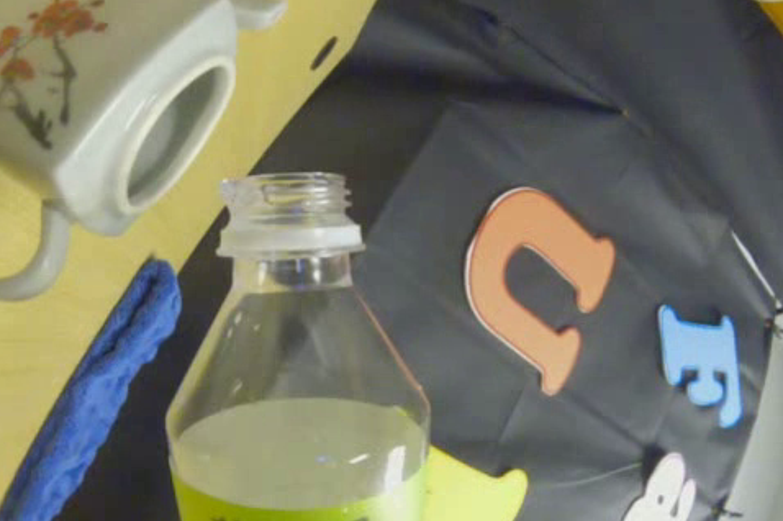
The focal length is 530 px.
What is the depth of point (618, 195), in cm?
91.6
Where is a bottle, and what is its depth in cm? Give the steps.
Pixel: (295, 412)
Endpoints: (170, 455), (422, 467)
Apparent span = √((422 - 170)² + (467 - 455)²) = 252 px
Real span ≈ 5.2 cm
Distance = focal length × real span / apparent span = 530 × 5.2 / 252 = 10.9 cm
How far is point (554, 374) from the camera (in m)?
0.81
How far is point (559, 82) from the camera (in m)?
0.90
